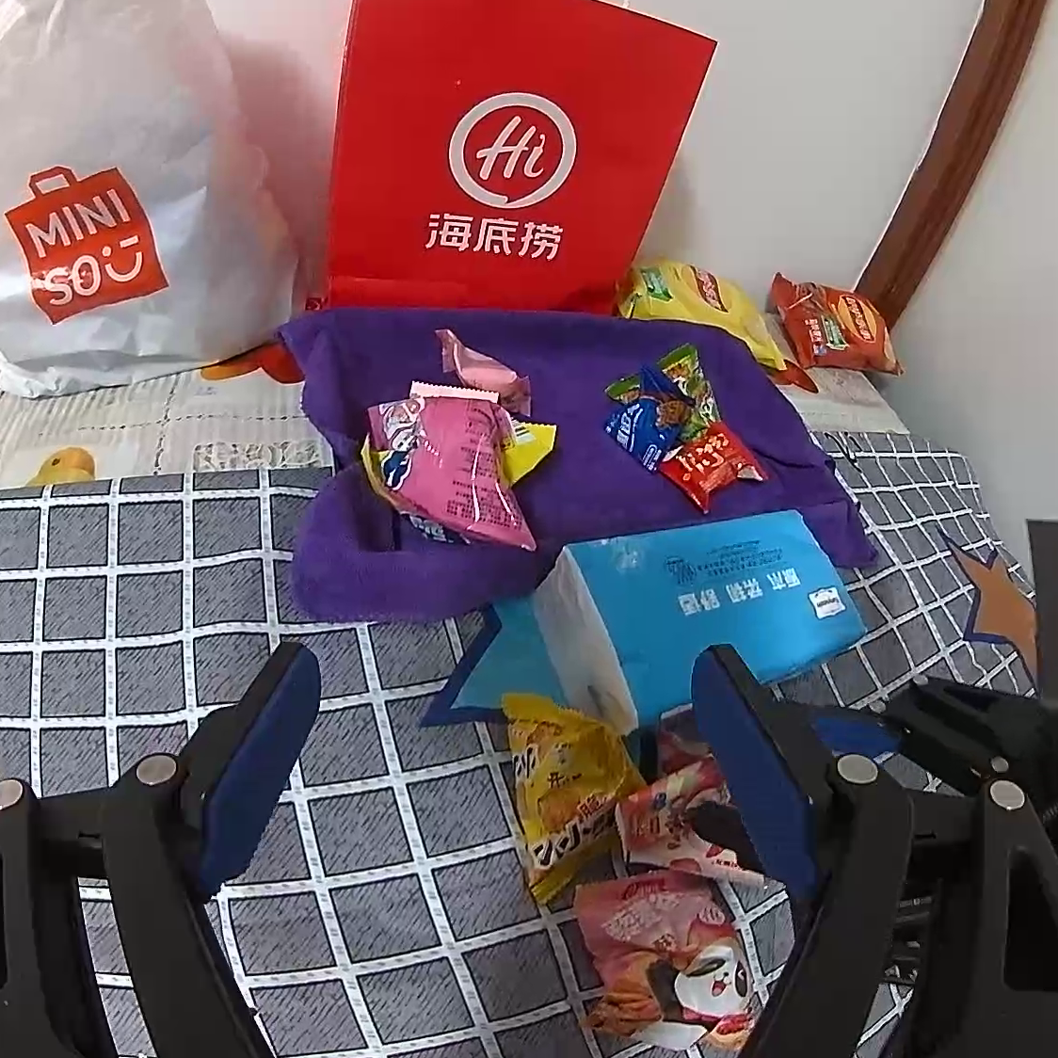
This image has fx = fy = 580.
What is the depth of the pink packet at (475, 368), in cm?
36.6
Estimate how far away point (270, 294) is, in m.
0.35
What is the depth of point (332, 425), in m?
0.29
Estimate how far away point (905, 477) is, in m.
0.47
